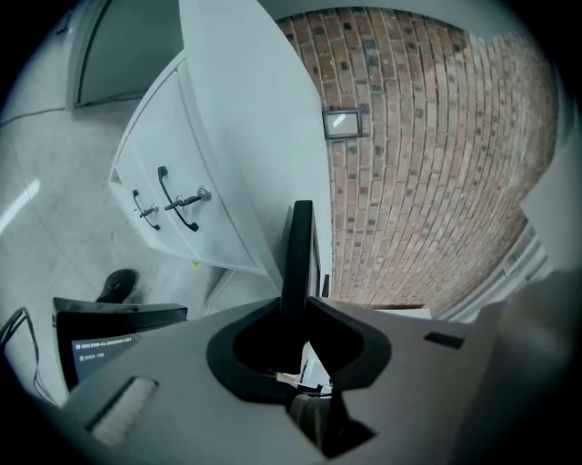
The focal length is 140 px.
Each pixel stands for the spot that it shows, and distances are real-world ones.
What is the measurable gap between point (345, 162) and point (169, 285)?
3.468 feet

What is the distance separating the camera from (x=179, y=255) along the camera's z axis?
0.33m

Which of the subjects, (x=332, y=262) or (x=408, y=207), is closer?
(x=408, y=207)

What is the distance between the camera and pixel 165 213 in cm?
21.1

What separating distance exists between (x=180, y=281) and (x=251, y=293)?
1.347 feet

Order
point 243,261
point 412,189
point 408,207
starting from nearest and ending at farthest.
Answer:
point 243,261, point 412,189, point 408,207

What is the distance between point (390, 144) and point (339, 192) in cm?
32.2

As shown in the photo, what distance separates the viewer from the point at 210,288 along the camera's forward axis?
79.5 cm

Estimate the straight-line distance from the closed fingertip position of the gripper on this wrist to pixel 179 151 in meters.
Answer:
0.20

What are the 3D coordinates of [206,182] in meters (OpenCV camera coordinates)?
(-0.099, -0.055, 0.137)

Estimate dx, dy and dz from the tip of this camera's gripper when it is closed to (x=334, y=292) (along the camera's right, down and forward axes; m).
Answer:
(0.409, 0.593, 1.203)

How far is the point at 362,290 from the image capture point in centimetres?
116.8

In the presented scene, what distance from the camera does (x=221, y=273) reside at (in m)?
0.90

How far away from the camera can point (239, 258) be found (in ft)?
0.73

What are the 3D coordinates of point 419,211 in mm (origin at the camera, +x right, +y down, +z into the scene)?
(676, -103, 582)

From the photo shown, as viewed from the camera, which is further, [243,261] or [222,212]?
[243,261]

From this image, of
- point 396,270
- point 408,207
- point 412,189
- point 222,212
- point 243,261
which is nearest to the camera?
point 222,212

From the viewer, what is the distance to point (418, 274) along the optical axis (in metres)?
0.87

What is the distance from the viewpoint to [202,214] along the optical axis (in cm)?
17.7

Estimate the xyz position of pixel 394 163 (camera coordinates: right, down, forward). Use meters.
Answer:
(0.444, -0.299, 0.493)

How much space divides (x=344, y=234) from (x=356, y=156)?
45.5cm

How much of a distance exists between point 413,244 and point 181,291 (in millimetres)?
1419

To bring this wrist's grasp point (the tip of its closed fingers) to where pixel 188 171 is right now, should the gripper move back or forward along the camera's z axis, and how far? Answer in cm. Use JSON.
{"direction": "forward", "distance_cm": 2.2}

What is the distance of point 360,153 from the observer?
51.6 centimetres

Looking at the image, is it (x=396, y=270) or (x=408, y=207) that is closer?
(x=408, y=207)

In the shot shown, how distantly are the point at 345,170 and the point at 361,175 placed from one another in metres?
0.08

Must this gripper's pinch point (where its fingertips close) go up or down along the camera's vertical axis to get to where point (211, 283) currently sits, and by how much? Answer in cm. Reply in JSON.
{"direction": "down", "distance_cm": 30.6}
